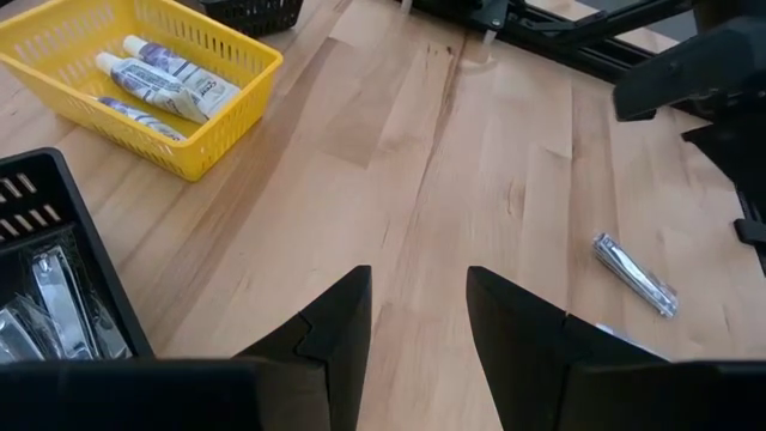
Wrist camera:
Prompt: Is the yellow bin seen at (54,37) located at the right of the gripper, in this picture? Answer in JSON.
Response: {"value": false}

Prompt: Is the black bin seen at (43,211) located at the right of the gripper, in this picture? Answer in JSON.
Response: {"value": false}

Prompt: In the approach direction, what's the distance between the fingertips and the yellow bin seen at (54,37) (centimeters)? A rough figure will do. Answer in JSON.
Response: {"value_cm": 20}

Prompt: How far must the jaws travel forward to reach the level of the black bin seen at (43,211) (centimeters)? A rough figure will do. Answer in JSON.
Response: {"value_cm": 12}

